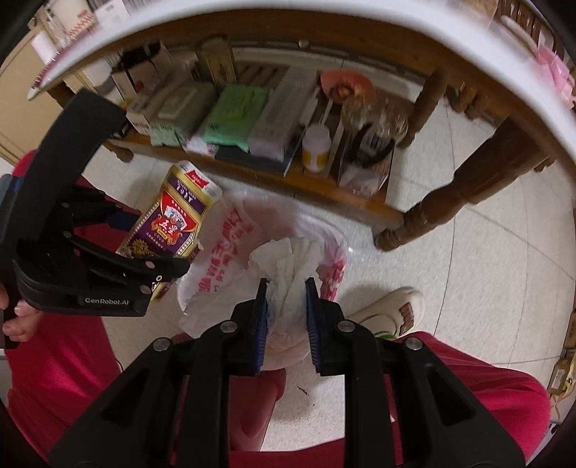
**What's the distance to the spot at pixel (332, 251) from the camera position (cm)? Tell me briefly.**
33.8 cm from the camera.

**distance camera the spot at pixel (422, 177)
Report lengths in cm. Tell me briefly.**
About 59.1 cm from the camera.

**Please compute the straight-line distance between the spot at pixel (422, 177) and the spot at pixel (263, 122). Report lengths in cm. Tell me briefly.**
Close to 52.1 cm.

